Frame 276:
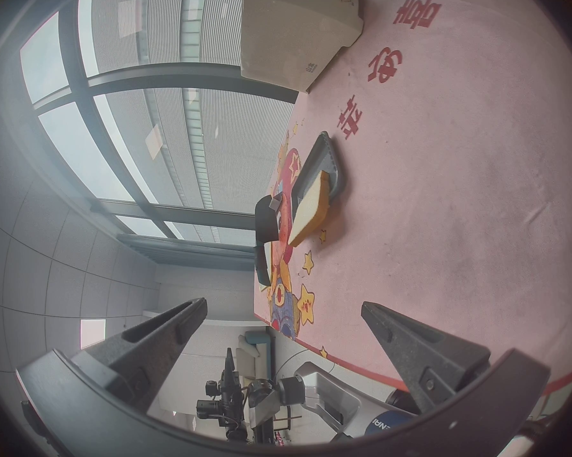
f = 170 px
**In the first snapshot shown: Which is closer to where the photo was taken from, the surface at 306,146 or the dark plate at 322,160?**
the dark plate at 322,160

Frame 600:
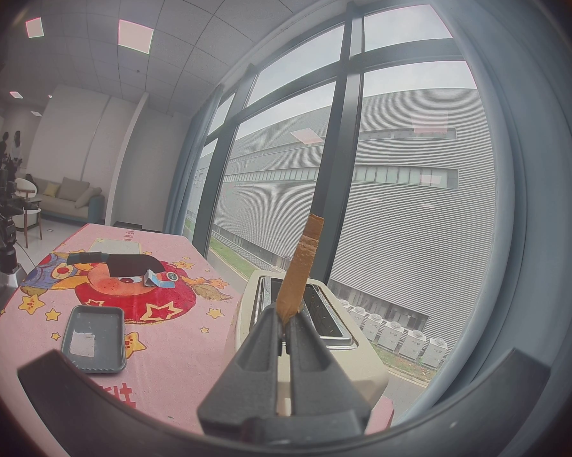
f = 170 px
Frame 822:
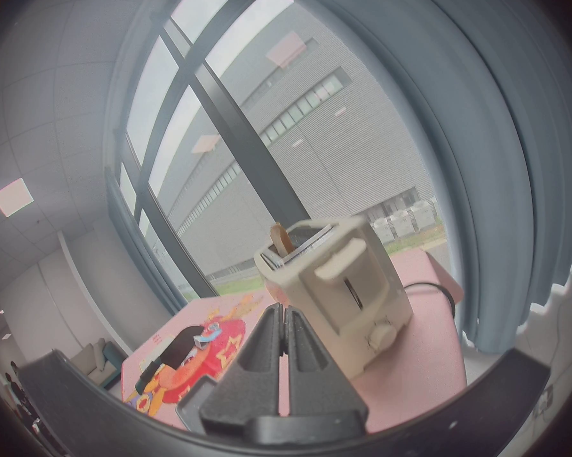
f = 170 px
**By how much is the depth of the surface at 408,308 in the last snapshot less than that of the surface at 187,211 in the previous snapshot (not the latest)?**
1.941 meters

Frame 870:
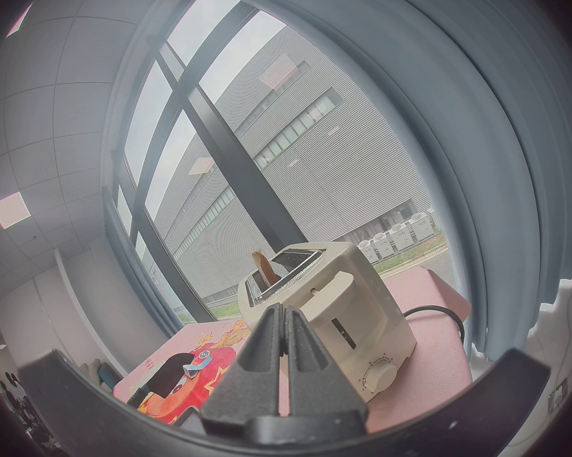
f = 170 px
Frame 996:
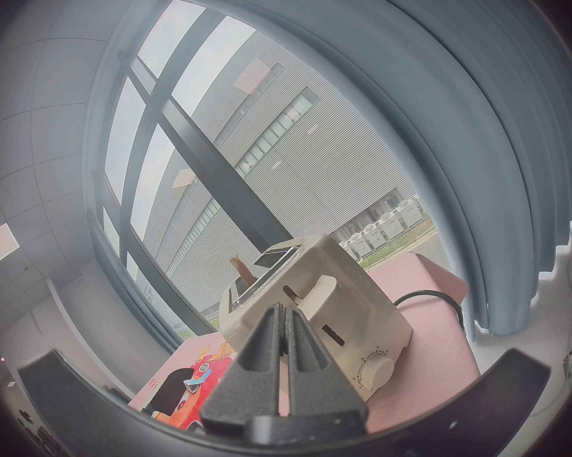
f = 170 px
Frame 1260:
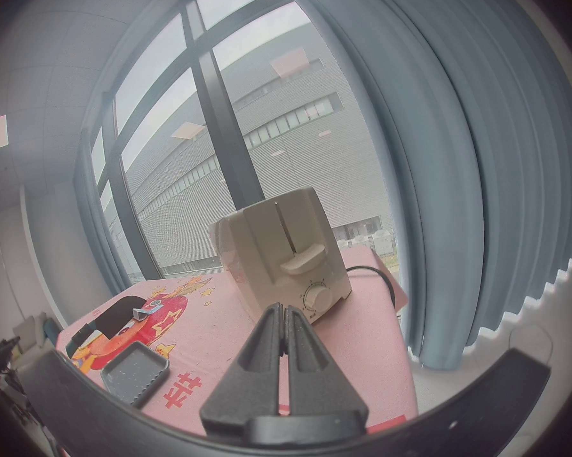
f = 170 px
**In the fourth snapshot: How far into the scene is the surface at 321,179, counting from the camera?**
about 0.554 meters

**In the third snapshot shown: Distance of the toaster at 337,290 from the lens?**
about 0.150 meters

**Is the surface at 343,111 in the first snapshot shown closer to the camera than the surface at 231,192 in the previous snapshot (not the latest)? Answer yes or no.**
yes

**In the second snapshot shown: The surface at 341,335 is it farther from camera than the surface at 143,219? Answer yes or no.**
no

